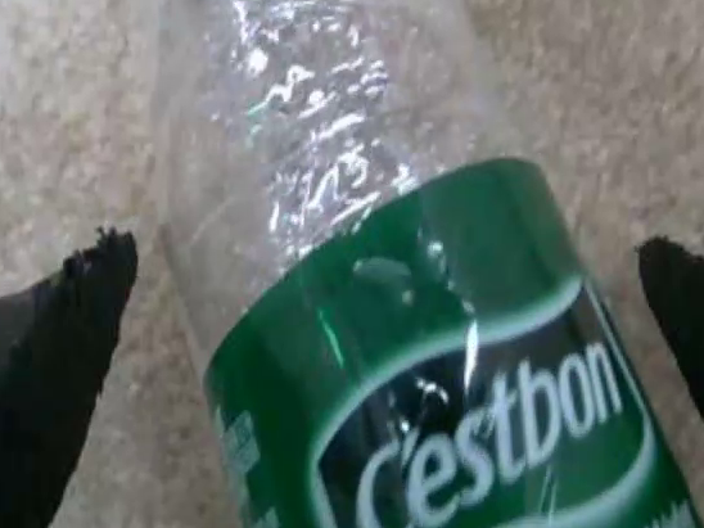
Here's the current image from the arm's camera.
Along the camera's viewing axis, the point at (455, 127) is 0.095 m out.
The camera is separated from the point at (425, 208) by 0.086 m.
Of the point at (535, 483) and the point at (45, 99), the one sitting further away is the point at (45, 99).
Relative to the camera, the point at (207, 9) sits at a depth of 0.111 m.
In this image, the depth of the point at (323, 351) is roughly 0.085 m.
